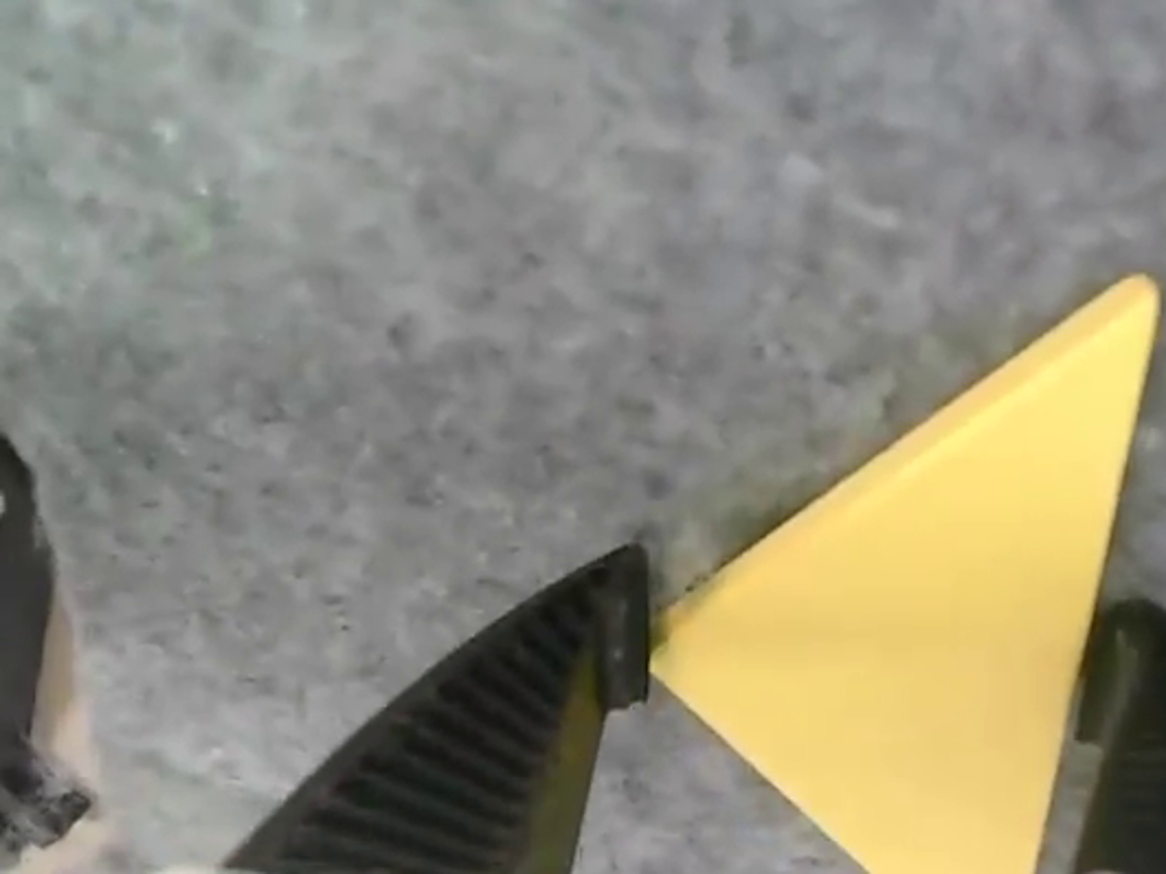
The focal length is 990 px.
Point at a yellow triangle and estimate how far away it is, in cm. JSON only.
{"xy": [886, 655], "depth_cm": 11.0}
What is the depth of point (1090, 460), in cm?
9.7
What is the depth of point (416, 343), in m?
0.108
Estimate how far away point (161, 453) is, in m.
0.120
